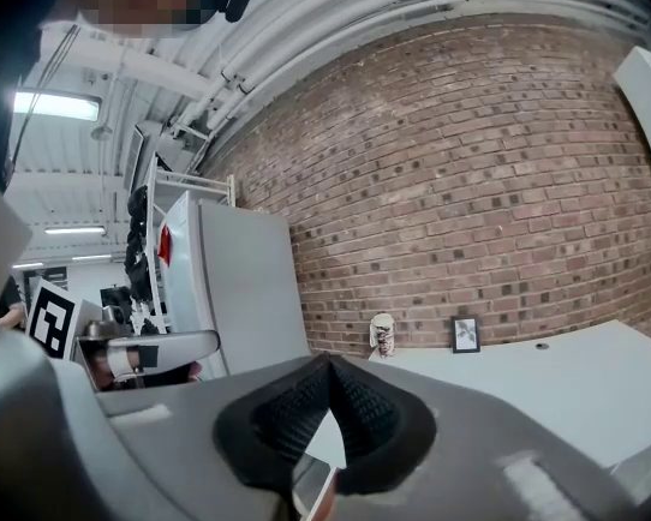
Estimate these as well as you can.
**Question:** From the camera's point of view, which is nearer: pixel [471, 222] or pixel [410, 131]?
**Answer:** Pixel [471, 222].

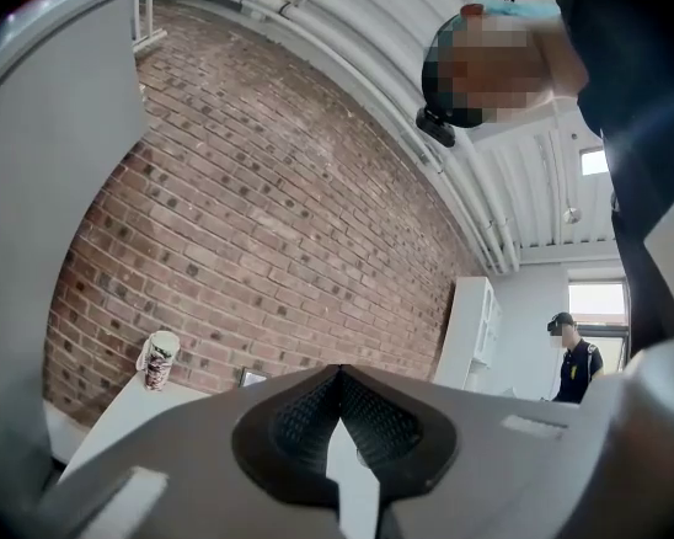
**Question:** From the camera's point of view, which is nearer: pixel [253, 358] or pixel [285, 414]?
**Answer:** Pixel [285, 414].

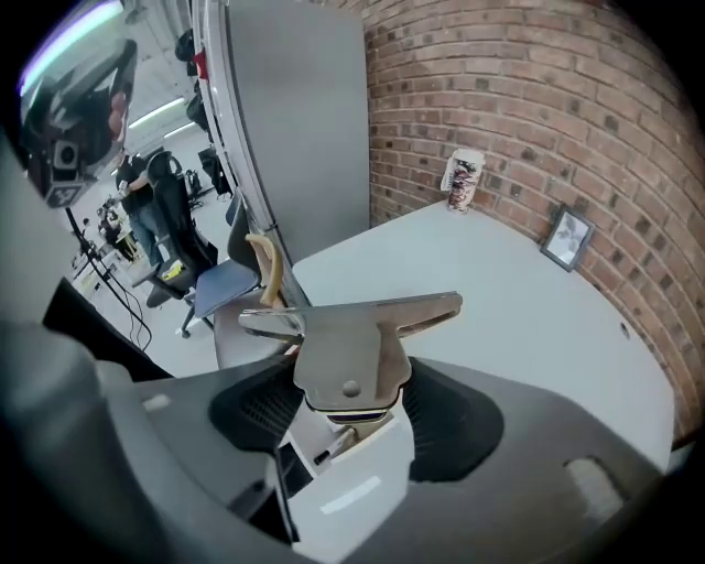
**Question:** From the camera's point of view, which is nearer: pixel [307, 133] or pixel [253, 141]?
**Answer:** Pixel [253, 141].

